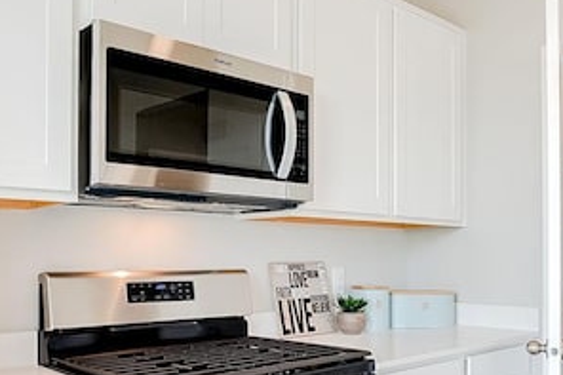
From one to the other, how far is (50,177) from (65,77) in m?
0.26

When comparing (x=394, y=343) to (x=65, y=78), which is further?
(x=394, y=343)

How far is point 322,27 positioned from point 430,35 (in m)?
0.72

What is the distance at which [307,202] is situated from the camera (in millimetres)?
2158

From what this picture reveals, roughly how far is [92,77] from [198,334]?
3.18 ft

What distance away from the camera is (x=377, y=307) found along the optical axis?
106 inches

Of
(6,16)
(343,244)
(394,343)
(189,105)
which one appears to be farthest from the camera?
(343,244)

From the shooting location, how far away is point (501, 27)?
2.97m

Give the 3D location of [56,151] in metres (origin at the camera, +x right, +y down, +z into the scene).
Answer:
(-0.57, -0.09, 1.58)

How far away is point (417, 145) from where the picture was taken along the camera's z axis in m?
2.71

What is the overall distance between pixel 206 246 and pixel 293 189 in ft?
1.46

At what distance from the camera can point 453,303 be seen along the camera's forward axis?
2885 millimetres

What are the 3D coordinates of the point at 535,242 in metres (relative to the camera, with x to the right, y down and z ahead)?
(1.08, 0.24, 2.72)

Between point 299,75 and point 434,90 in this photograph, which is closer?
point 299,75

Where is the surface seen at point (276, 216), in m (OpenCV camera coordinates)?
(-0.02, 0.11, 2.24)

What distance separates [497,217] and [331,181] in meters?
0.97

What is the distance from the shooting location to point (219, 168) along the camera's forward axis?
1.84 metres

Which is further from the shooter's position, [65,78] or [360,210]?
[360,210]

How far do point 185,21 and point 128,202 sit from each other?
55 cm

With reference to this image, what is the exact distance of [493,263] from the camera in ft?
9.36

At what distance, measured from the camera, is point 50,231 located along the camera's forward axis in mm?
1853

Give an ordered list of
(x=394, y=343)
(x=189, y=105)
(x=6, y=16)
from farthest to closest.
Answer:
(x=394, y=343) → (x=189, y=105) → (x=6, y=16)

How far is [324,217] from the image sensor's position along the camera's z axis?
236cm
